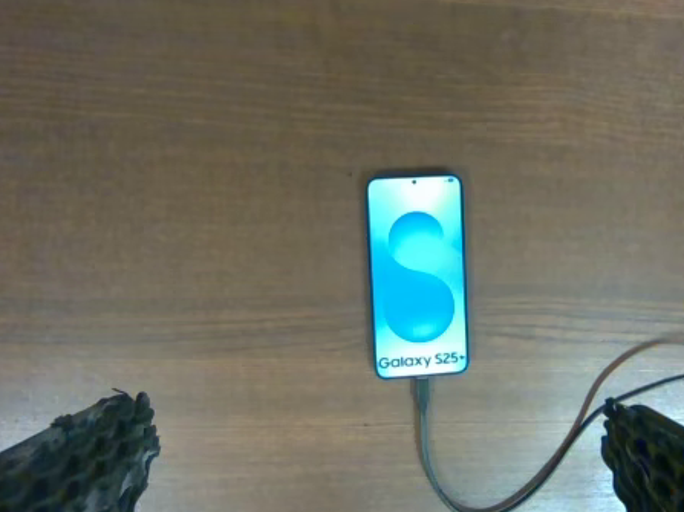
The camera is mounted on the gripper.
What distance is the spot at (149, 80) from the camera at?
380 mm

At what distance from the camera does the spot at (132, 283) appear?
391 mm

How far does the camera sit from the spot at (61, 378)?
395 mm

Estimate how far the spot at (51, 356) lies from the spot at (149, 80) in the physical scene.
220 mm

